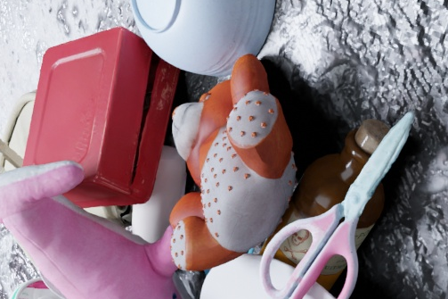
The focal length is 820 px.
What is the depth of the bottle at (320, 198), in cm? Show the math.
Edges: (382, 120), (293, 265)
Physical span ≈ 13.3 cm
Span in the image = sqrt((382 - 293)^2 + (265 - 120)^2) = 170 px
Distance = focal length * physical span / span in the image = 820 * 13.3 / 170 = 64.2 cm
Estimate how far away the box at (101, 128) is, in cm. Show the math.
Edges: (120, 26), (80, 206)
Physical span ≈ 17.8 cm
Span in the image = sqrt((120 - 80)^2 + (206 - 26)^2) = 184 px
Distance = focal length * physical span / span in the image = 820 * 17.8 / 184 = 79.3 cm
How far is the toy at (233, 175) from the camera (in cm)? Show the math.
Edges: (240, 57), (233, 259)
Physical span ≈ 16.5 cm
Span in the image = sqrt((240 - 233)^2 + (259 - 57)^2) = 202 px
Distance = focal length * physical span / span in the image = 820 * 16.5 / 202 = 67.0 cm
